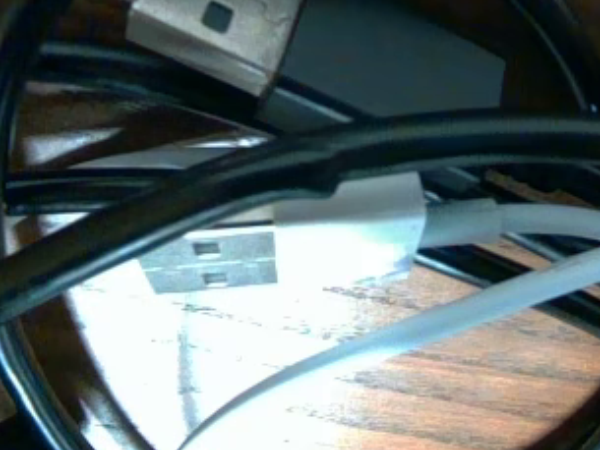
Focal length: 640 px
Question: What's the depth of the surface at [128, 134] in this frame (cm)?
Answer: 7.3 centimetres

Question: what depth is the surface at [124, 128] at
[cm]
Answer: 7.3 centimetres

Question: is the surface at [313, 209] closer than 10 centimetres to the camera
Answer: yes

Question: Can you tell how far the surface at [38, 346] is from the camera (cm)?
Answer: 9.1 centimetres

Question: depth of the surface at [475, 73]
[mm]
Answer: 68 millimetres

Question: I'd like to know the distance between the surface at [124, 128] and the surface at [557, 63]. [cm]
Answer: 4.9 centimetres

